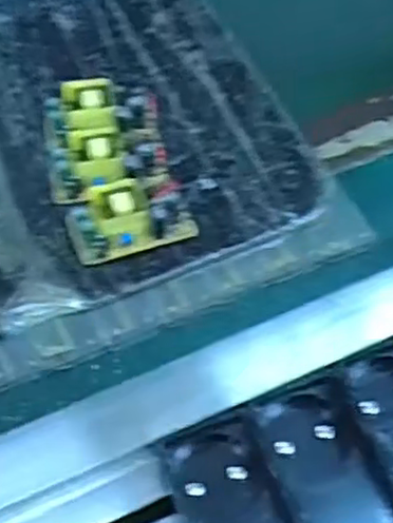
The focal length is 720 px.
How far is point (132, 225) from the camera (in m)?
0.388
